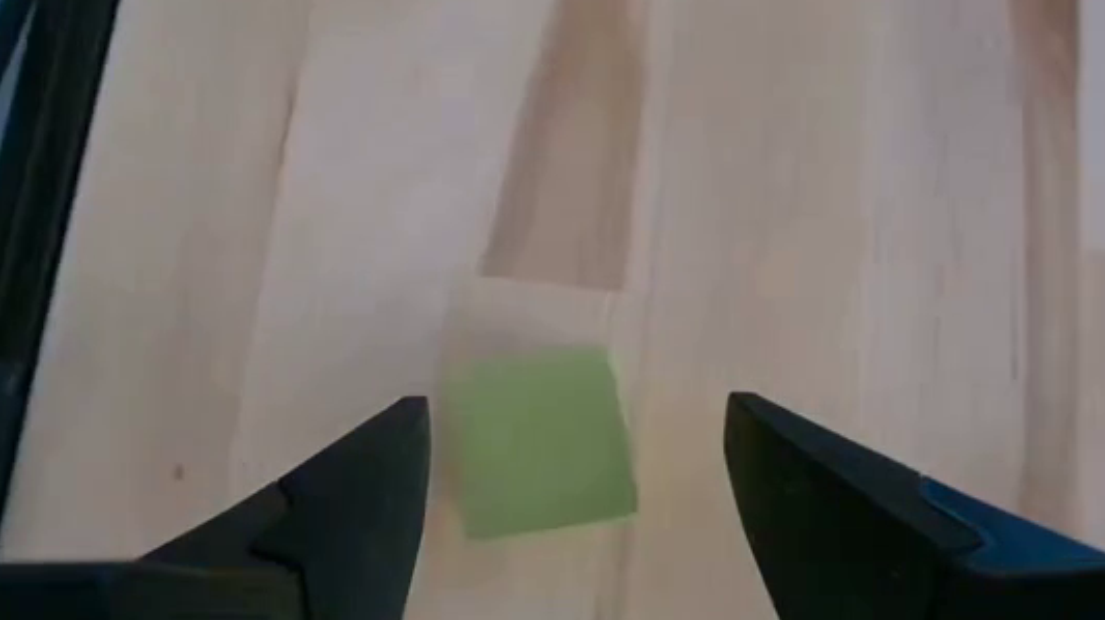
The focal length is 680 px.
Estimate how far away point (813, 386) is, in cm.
13.9
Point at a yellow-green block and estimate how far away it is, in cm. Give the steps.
Location: (533, 405)
Endpoints: (526, 358), (553, 528)
Span in the image = √((553 − 526)² + (528 − 358)²) = 172 px
True span ≈ 3.5 cm
Distance = focal length × true span / span in the image = 680 × 3.5 / 172 = 13.8 cm
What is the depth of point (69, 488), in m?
0.146
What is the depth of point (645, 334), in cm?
14.3
